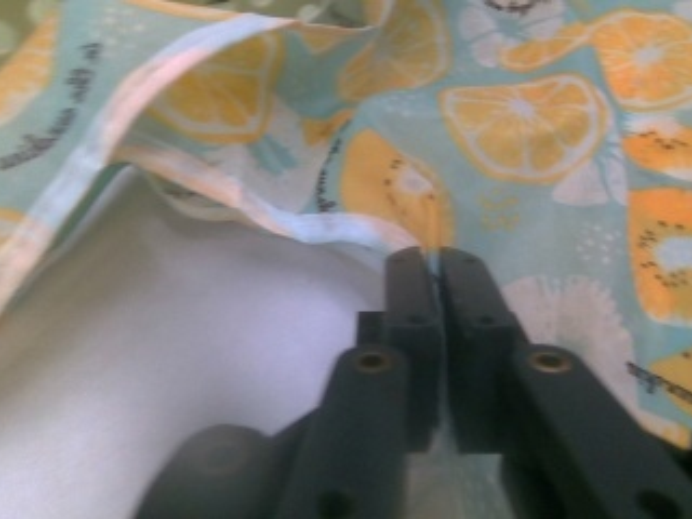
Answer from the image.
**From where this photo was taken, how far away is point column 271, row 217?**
5.1 inches

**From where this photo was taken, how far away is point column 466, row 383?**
2.9 inches

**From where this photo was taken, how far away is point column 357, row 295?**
4.5 inches

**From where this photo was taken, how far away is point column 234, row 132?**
5.6 inches

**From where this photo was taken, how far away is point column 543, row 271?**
4.1 inches

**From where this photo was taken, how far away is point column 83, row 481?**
4.6 inches

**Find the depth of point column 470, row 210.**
4.9 inches

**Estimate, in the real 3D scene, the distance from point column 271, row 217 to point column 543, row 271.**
2.8 inches

